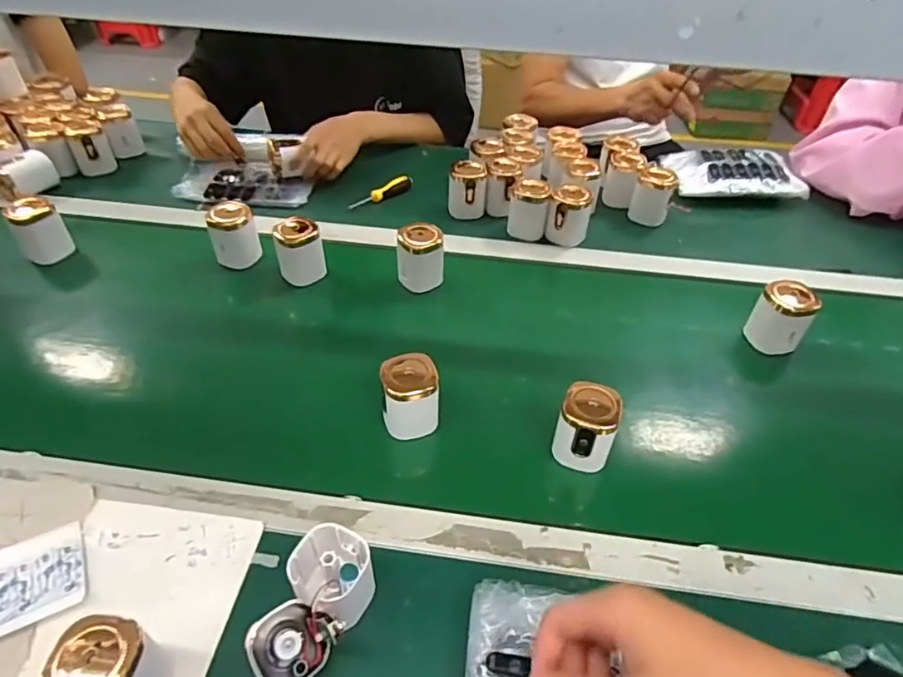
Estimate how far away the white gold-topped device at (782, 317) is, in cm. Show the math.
Opposite edges: (802, 282), (760, 353)
Physical span across the view ≈ 9.9 cm
Span in pixels = √((802 − 760)² + (353 − 282)²) = 82 px
Focal length ≈ 570 px
Distance from the camera = focal length × physical span / span in pixels = 570 × 9.9 / 82 = 68.8 cm
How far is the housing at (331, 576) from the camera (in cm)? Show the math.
Opposite edges: (296, 545), (373, 596)
Physical span across the view ≈ 7.3 cm
Span in pixels = √((373 − 296)² + (596 − 545)²) = 92 px
Distance from the camera = focal length × physical span / span in pixels = 570 × 7.3 / 92 = 45.2 cm
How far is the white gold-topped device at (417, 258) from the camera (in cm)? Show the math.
Opposite edges: (419, 222), (419, 294)
Physical span across the view ≈ 9.4 cm
Span in pixels = 294 − 222 = 72 px
Distance from the camera = focal length × physical span / span in pixels = 570 × 9.4 / 72 = 74.4 cm
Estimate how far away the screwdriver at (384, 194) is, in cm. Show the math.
Opposite edges: (348, 207), (412, 179)
Physical span across the view ≈ 11.3 cm
Span in pixels = √((412 − 348)² + (207 − 179)²) = 70 px
Distance from the camera = focal length × physical span / span in pixels = 570 × 11.3 / 70 = 92.0 cm
